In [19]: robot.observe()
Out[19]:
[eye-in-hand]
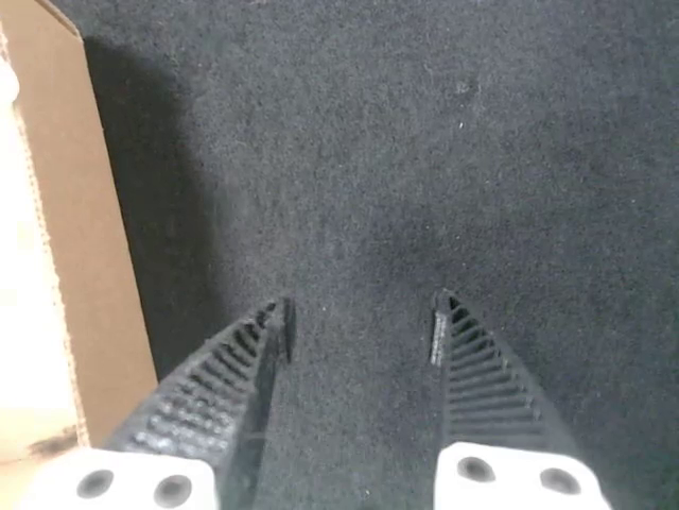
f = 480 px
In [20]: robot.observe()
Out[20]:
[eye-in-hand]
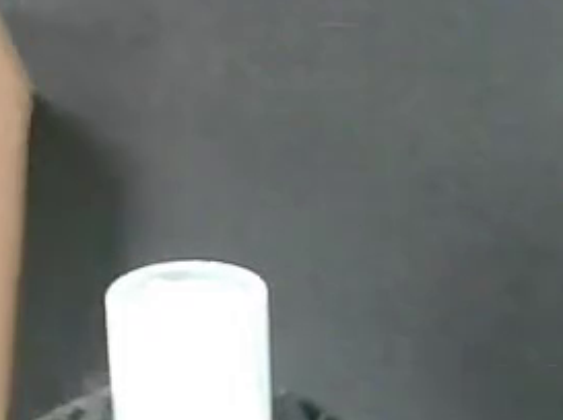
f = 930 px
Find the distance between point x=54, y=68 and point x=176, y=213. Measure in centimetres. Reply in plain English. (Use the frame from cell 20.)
Measured in 3D, the distance from point x=54, y=68 to point x=176, y=213 is 6 cm.
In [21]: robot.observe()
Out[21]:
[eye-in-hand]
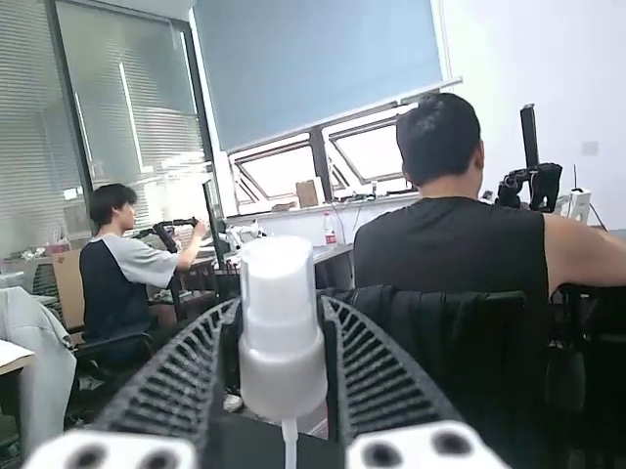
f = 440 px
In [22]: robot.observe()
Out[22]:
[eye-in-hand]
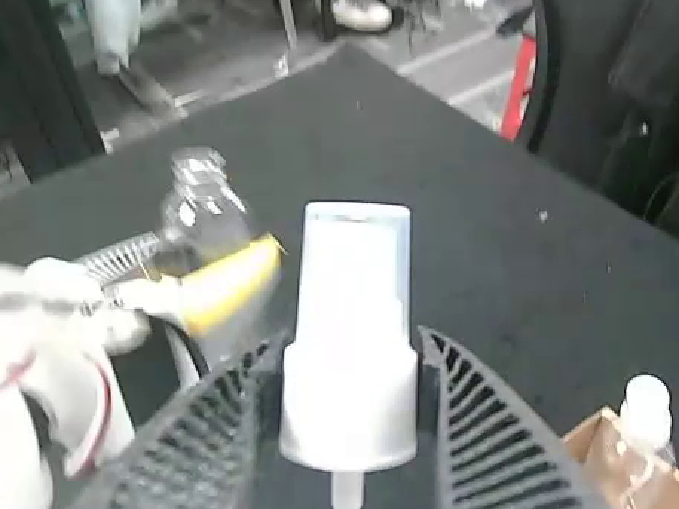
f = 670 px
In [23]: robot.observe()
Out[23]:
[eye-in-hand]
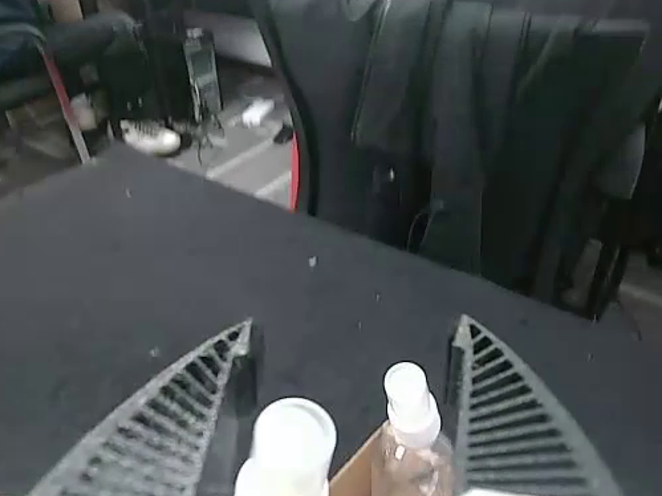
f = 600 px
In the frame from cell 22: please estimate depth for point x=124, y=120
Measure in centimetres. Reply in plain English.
The depth of point x=124, y=120 is 177 cm.
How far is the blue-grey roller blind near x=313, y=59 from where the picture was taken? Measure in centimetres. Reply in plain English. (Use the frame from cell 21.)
The camera's distance to the blue-grey roller blind near x=313, y=59 comes out to 282 cm.
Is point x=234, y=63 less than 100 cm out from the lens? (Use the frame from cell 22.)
No
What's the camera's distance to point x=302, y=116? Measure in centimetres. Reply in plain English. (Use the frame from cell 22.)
Point x=302, y=116 sits 69 cm from the camera.
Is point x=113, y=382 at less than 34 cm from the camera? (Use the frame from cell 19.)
Yes
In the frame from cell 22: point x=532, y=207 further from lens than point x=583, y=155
No
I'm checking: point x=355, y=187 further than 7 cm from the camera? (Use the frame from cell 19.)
Yes
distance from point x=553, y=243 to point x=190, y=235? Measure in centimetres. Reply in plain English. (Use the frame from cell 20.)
The actual distance between point x=553, y=243 and point x=190, y=235 is close to 10 cm.
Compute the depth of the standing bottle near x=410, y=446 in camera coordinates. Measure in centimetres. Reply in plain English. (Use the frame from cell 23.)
The camera's distance to the standing bottle near x=410, y=446 comes out to 28 cm.
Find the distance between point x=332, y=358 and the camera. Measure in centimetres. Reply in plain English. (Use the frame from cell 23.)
The depth at point x=332, y=358 is 46 cm.
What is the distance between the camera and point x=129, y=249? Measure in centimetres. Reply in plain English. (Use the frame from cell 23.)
By my estimate, point x=129, y=249 is 56 cm from the camera.
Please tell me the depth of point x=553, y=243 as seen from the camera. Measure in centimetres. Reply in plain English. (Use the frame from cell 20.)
Point x=553, y=243 has a depth from the camera of 27 cm.
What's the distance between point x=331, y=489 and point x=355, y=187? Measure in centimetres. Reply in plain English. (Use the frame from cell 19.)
Point x=331, y=489 and point x=355, y=187 are 11 cm apart.
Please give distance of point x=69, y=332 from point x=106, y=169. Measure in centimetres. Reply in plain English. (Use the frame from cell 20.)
The straight-line distance between point x=69, y=332 and point x=106, y=169 is 5 cm.
